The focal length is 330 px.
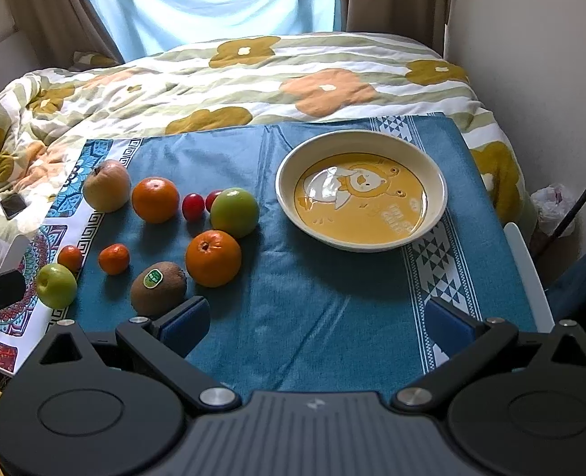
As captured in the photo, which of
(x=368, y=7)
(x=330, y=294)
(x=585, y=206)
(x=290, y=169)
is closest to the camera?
(x=330, y=294)

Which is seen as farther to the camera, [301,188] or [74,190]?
[74,190]

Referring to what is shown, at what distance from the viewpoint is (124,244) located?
1.298 ft

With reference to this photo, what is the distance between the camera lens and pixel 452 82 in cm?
89.3

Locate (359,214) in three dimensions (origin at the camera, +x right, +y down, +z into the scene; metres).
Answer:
(0.077, -0.027, 0.387)

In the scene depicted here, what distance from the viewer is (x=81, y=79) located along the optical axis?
3.833ft

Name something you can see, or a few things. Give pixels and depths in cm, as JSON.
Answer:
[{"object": "kiwi", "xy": [166, 293], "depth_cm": 31.3}, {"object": "matt woven tablecloth", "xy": [319, 299], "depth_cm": 32.9}, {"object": "empty bowl", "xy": [362, 189], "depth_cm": 41.2}]

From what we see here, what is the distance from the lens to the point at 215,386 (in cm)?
6.4

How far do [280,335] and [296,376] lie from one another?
0.143 ft

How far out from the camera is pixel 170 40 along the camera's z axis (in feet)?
4.867

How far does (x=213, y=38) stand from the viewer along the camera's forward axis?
1.498 metres

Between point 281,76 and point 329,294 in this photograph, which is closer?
point 329,294

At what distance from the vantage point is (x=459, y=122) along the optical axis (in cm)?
78.6

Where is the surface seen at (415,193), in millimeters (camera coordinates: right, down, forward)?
(153, -55, 400)

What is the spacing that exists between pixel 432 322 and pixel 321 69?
1.091 metres

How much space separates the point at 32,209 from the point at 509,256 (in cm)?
107.1

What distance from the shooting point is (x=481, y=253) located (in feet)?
1.102

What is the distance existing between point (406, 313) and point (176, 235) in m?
0.280
